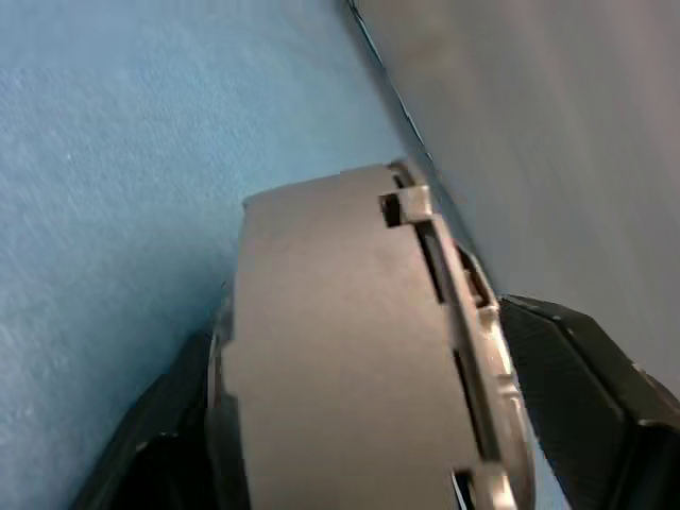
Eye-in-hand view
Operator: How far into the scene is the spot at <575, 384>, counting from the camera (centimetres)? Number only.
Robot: 7.1
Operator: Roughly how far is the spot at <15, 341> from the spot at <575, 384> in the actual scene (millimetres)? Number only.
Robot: 92
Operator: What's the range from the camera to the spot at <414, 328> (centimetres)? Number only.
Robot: 6.2
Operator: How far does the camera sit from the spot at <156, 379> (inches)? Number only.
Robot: 3.0
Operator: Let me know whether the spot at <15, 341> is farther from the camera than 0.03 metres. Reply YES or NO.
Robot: YES
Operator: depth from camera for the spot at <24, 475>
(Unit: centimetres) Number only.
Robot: 6.0
